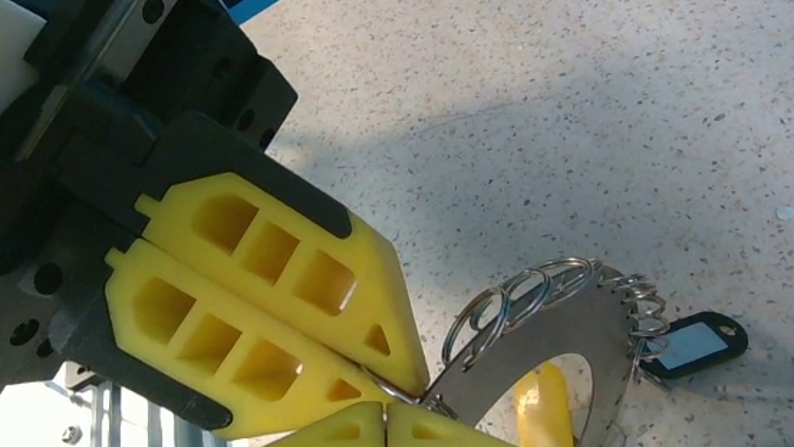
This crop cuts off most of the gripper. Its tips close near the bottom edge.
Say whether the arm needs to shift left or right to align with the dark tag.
right

